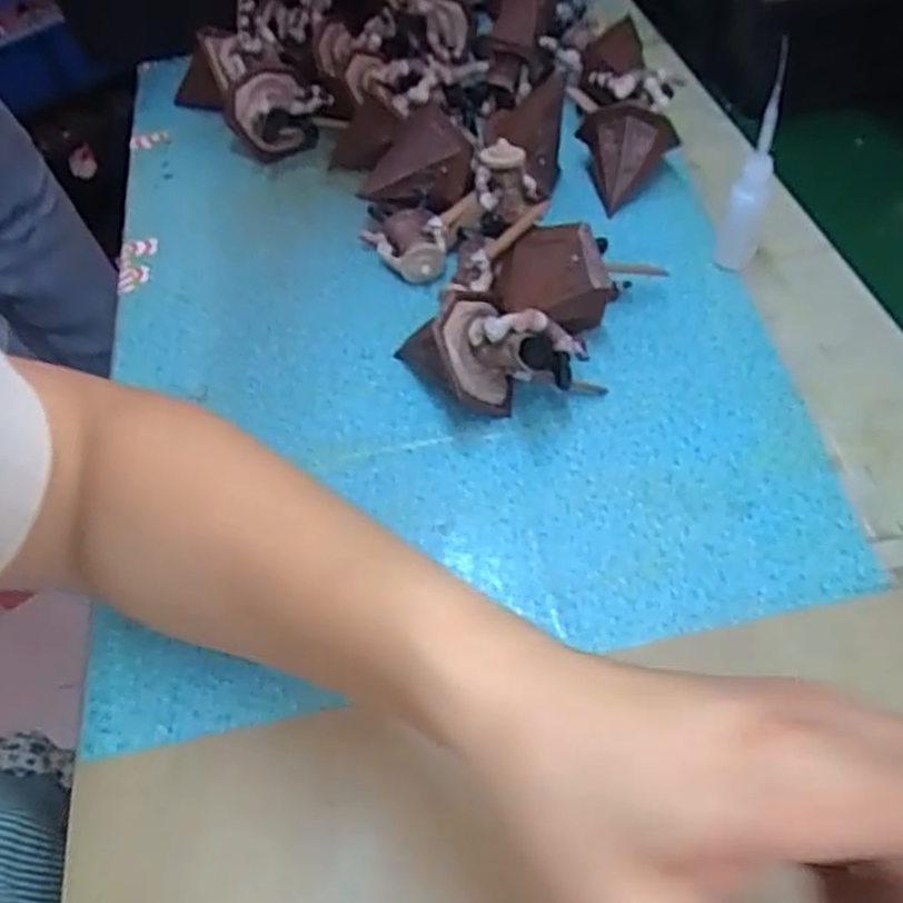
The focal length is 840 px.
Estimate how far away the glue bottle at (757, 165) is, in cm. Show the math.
Edge pixels: (787, 35), (729, 271)
True span ≈ 13.4 cm
Span in pixels = √((787 - 729)² + (271 - 35)²) = 243 px
Depth = focal length · true span / span in pixels = 840 · 13.4 / 243 = 46.3 cm
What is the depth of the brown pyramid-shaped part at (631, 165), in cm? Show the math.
Edge pixels: (592, 112), (632, 200)
True span ≈ 6.3 cm
Span in pixels = √((632 - 592)² + (200 - 112)²) = 97 px
Depth = focal length · true span / span in pixels = 840 · 6.3 / 97 = 54.6 cm
